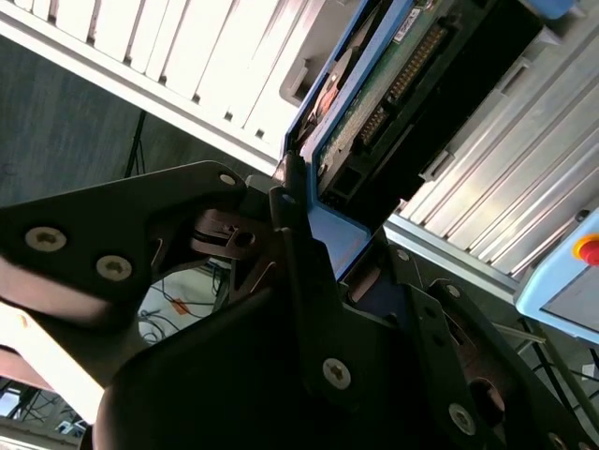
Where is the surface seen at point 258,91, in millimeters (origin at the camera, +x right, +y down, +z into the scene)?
(-43, -143, 403)

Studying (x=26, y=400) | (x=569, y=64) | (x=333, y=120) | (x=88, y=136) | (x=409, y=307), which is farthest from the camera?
(x=26, y=400)

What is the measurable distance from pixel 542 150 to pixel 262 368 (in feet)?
1.54

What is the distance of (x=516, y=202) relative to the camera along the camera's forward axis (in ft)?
1.51

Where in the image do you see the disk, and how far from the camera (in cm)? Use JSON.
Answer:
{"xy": [393, 84], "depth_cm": 11.0}

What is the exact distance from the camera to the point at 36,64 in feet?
3.94

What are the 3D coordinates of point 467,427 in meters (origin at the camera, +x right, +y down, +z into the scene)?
(0.032, 0.039, 0.069)

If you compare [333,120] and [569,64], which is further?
[569,64]

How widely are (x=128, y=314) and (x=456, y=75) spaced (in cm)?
10.3

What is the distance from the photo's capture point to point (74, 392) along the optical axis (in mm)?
66

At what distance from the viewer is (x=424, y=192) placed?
1.503 ft

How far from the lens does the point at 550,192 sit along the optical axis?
45.0cm

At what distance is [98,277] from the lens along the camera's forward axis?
66mm

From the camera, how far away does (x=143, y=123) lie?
1.20 m

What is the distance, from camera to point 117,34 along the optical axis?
0.38 m

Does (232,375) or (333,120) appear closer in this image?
(232,375)

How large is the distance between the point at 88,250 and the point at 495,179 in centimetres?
46.9

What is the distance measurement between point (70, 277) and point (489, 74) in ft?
0.37
